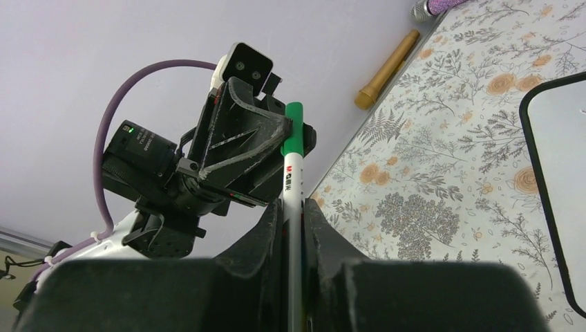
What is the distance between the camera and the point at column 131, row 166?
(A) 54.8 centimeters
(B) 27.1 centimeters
B

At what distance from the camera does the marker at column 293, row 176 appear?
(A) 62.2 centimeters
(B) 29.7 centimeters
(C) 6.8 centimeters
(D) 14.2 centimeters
D

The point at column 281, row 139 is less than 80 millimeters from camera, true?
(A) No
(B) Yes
A

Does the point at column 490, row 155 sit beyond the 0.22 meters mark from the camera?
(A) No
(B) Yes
B

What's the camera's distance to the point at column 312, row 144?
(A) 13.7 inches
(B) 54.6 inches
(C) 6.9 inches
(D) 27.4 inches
C

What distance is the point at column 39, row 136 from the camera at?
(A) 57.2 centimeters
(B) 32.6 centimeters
A

